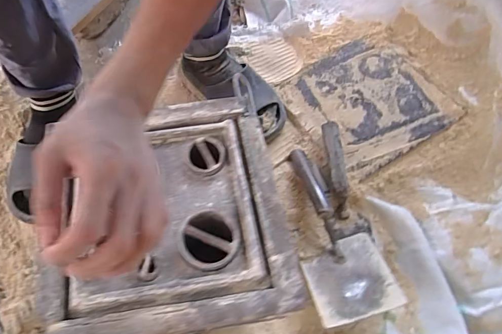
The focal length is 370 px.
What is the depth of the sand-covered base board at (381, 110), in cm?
66.8
